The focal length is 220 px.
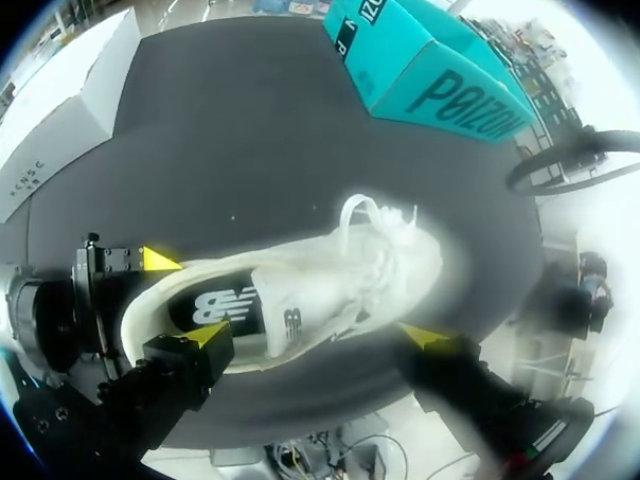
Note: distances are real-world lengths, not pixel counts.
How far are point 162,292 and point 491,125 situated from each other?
21.54 inches

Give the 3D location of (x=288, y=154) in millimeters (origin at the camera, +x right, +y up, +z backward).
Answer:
(-35, 97, -238)

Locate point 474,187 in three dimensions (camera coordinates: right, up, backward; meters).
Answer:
(0.283, 0.099, -0.332)

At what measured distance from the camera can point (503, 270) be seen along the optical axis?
1.107ft

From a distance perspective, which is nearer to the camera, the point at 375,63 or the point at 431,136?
the point at 375,63

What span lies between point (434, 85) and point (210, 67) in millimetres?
312

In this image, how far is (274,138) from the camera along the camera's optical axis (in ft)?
0.776

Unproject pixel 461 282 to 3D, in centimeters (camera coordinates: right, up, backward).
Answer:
(21.8, -6.4, -29.0)

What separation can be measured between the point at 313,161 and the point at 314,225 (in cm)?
7.5

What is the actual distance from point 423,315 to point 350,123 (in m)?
0.271

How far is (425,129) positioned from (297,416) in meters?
0.452

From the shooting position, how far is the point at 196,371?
62mm

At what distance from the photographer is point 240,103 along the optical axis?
0.230 m

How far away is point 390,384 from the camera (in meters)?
0.235

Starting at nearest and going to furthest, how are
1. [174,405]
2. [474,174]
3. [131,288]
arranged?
1. [174,405]
2. [131,288]
3. [474,174]

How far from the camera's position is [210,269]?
123 mm

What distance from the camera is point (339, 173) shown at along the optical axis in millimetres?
252

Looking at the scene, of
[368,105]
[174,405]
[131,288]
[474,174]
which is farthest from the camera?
[474,174]

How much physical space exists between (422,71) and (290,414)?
16.66 inches

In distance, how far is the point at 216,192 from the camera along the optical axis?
21.0 cm

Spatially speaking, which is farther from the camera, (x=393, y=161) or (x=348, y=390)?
(x=393, y=161)

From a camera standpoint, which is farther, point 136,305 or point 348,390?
point 348,390

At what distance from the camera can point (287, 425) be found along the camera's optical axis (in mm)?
192
